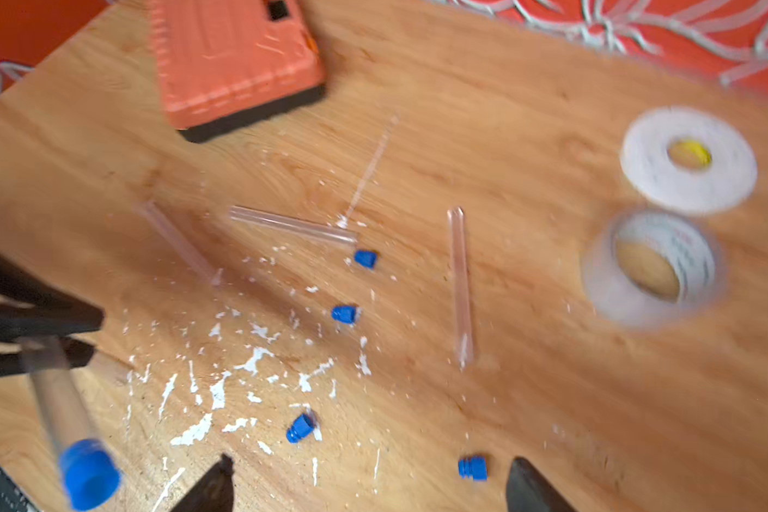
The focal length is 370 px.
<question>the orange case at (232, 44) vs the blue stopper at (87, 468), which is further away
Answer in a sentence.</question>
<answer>Between the orange case at (232, 44) and the blue stopper at (87, 468), the object deeper in the scene is the orange case.</answer>
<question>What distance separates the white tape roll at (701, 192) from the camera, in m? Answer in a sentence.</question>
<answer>From where the picture was taken, the white tape roll at (701, 192) is about 0.367 metres away.</answer>
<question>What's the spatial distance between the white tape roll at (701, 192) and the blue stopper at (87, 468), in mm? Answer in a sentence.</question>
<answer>Measured point to point, the white tape roll at (701, 192) and the blue stopper at (87, 468) are 518 millimetres apart.</answer>
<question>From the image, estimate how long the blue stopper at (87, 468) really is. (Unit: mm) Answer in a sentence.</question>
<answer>The object referred to as the blue stopper at (87, 468) is roughly 25 millimetres long.</answer>
